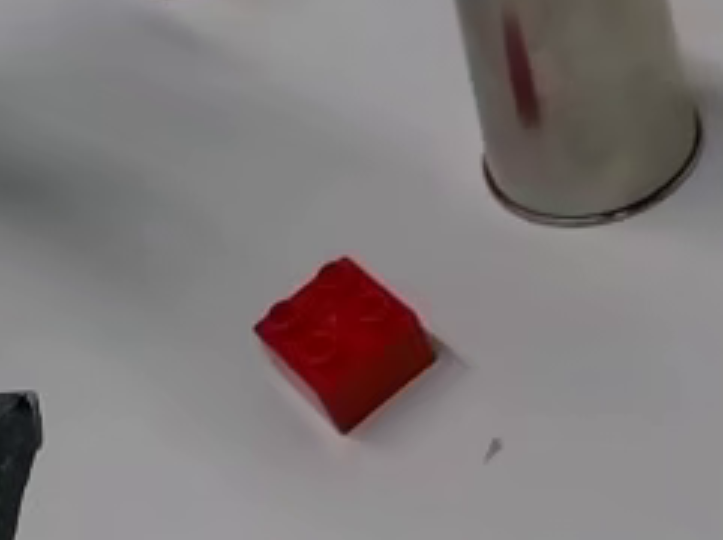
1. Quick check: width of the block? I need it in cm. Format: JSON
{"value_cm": 3.1}
